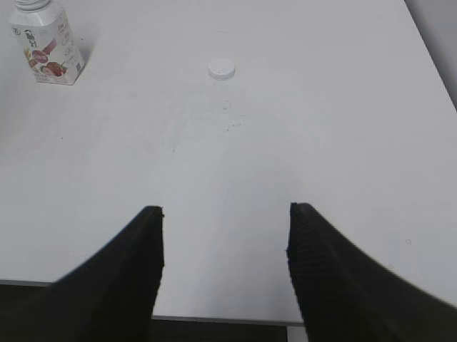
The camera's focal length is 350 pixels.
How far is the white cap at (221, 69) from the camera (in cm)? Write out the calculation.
Physical span ≈ 3.9 cm
Edges: (208, 69), (234, 69)
Span in the image = 234 − 208 = 26 px
Distance = focal length × physical span / span in the image = 350 × 3.9 / 26 = 52.5 cm
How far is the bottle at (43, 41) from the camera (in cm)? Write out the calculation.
Physical span ≈ 6.6 cm
Edges: (23, 49), (71, 31)
Span in the image = √((71 − 23)² + (49 − 31)²) = 51 px
Distance = focal length × physical span / span in the image = 350 × 6.6 / 51 = 45.3 cm
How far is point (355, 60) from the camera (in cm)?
55.1
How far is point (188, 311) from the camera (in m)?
0.327
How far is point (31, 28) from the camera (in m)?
0.436
